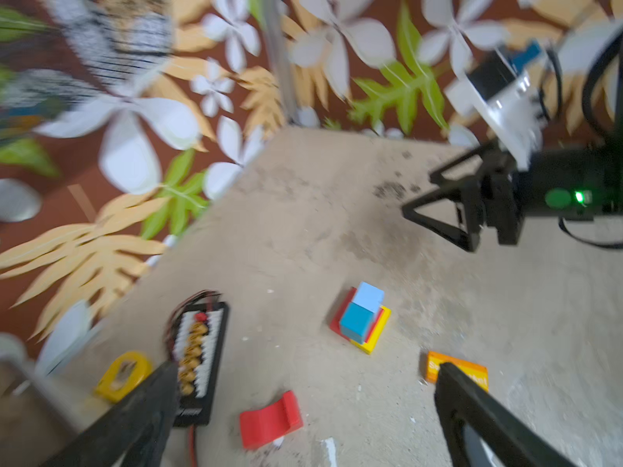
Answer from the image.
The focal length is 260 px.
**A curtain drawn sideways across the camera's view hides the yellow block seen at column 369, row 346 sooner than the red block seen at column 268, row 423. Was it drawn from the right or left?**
Right

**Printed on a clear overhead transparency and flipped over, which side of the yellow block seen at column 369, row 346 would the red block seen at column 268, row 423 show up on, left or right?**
Right

